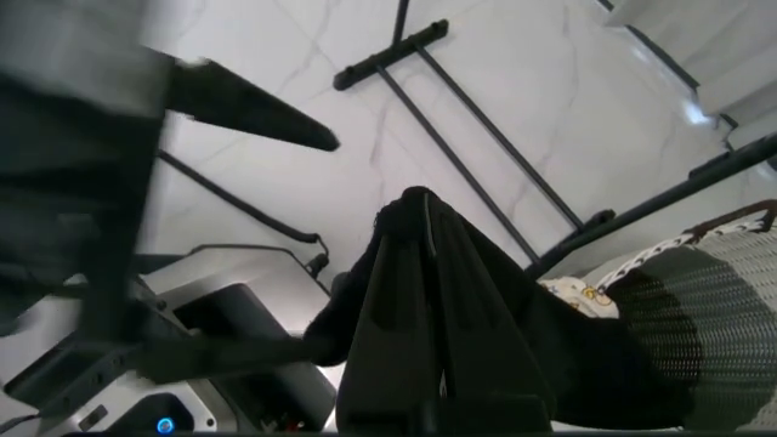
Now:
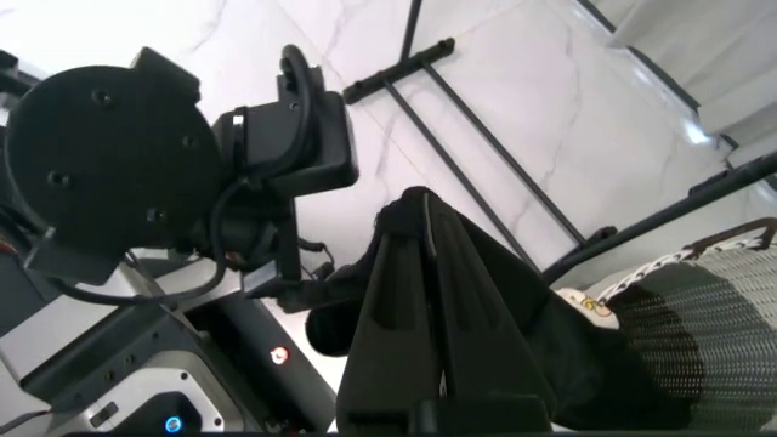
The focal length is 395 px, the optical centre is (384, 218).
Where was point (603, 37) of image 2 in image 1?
[601, 15]
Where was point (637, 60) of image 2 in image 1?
[636, 38]
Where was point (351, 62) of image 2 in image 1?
[342, 46]
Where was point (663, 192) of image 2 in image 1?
[662, 174]
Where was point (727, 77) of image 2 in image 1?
[728, 54]
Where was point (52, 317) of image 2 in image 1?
[35, 320]
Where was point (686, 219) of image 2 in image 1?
[686, 202]
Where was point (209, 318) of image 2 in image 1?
[200, 314]
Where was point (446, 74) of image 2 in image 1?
[440, 57]
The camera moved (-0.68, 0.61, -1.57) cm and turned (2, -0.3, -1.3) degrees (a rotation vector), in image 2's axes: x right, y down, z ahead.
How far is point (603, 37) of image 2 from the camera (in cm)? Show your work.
Same point in image 1: (601, 15)
Lens distortion: small
With the camera's turn undone = (601, 15) rotated by (-2, 0.3, 1.3) degrees = (604, 36)
Parallax in x = 604 - 603 = 1 px, too small to triangulate
Depth by eye ≈ 133.6 cm
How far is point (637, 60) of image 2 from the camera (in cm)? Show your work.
Same point in image 1: (636, 38)
Lens distortion: small
With the camera's turn undone = (636, 38) rotated by (-2, 0.3, 1.3) degrees = (639, 60)
Parallax in x = 639 - 637 = 2 px, too small to triangulate
Depth by eye ≈ 131.7 cm
